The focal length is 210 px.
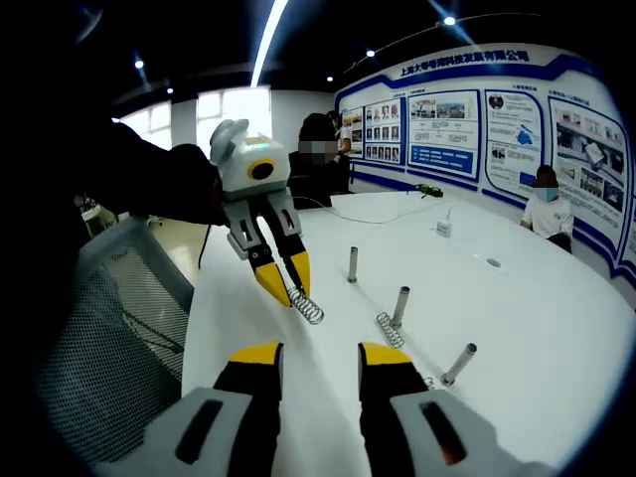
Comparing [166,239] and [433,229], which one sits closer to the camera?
[433,229]

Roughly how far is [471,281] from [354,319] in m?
0.24

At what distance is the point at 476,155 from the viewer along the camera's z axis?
1.60m

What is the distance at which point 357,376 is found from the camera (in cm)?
17.9

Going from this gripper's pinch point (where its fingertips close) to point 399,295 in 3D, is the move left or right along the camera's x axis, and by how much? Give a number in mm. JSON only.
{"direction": "right", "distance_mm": 85}

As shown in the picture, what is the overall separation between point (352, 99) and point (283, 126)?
161.5 centimetres

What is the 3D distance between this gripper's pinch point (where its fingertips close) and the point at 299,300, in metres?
0.08

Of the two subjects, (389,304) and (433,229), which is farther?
(433,229)

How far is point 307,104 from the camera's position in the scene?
4049 millimetres

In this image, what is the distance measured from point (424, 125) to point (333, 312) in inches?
111.06

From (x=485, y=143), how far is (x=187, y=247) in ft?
11.68

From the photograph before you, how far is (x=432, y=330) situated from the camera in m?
0.23

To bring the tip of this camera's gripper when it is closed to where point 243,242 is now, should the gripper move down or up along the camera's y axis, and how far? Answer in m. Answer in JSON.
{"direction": "up", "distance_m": 0.065}

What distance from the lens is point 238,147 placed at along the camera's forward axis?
169mm

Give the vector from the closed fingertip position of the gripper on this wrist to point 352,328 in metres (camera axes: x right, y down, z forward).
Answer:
(0.034, 0.039, 0.115)

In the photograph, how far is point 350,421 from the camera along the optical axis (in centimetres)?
13.3

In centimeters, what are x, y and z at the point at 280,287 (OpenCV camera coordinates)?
(-3.9, 4.0, 19.5)

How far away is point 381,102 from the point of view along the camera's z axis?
2.76 metres

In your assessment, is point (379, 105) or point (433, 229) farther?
point (379, 105)

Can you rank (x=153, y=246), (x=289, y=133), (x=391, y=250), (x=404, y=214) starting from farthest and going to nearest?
(x=289, y=133) > (x=404, y=214) > (x=391, y=250) > (x=153, y=246)

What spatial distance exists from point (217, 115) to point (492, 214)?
4.85 m

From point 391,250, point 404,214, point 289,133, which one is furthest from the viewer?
point 289,133

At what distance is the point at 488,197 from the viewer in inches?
63.44

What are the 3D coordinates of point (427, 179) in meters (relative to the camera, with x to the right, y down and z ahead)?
(1.392, -0.870, 2.385)

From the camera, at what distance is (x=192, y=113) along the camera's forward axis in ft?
10.49

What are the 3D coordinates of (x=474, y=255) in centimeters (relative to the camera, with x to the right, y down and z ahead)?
(35.9, 2.3, 39.5)

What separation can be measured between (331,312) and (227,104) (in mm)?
4893
